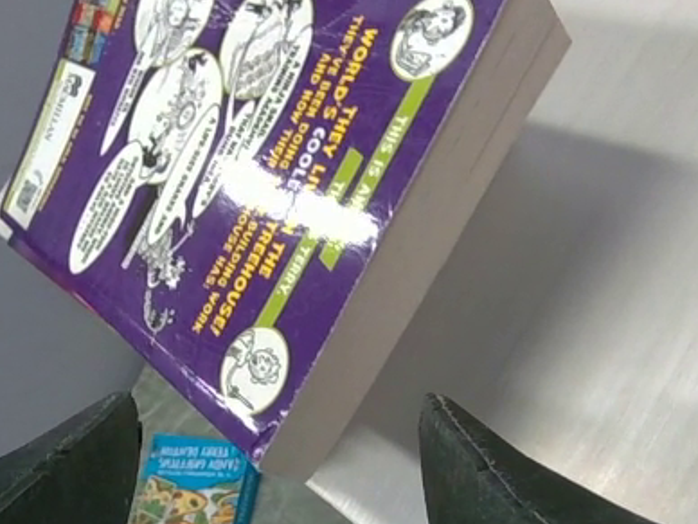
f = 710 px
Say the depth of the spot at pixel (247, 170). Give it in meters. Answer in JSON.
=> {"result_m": 0.202}
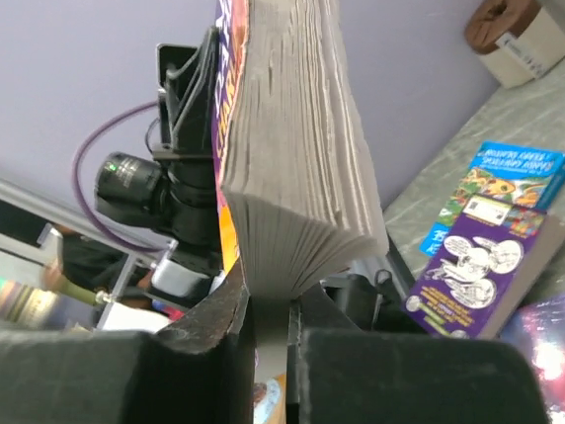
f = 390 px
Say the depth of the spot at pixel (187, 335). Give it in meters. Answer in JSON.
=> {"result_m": 0.073}
